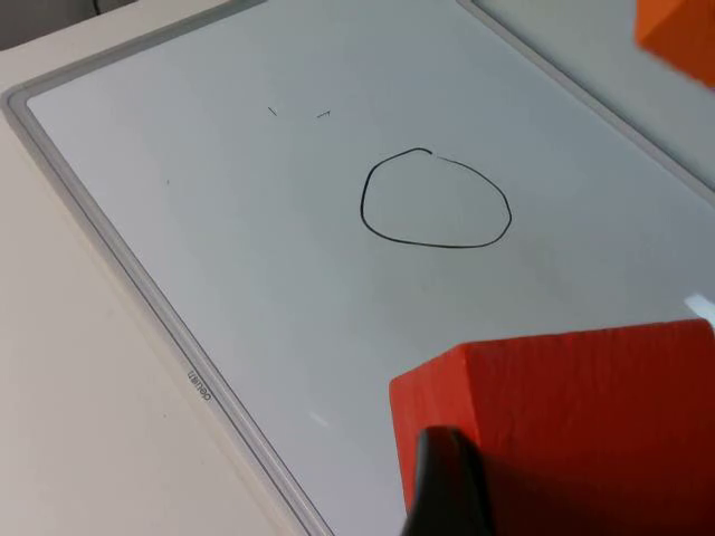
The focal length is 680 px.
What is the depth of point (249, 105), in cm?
53.4
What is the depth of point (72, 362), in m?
0.413
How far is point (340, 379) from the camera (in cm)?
41.4
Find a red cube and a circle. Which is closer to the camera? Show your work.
Red cube: at (570, 429), depth ~ 11.4 cm
Circle: at (436, 200), depth ~ 49.3 cm
Compare the depths: 11.4 < 49.3
Answer: red cube
